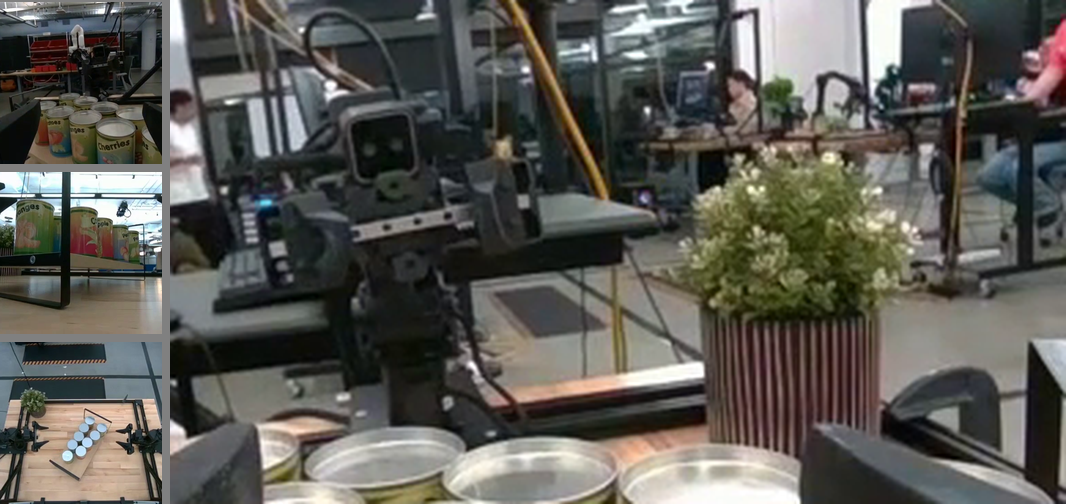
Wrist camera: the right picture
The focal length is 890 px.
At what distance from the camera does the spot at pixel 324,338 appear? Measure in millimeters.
Maybe 1047 mm.
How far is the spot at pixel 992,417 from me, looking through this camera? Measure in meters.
Close to 0.745 m.
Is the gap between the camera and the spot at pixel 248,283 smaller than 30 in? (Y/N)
N
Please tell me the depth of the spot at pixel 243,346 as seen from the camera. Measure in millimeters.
Around 1015 mm.
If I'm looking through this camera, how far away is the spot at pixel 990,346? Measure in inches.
Roughly 139.5 in.
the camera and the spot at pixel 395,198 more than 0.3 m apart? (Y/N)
Y
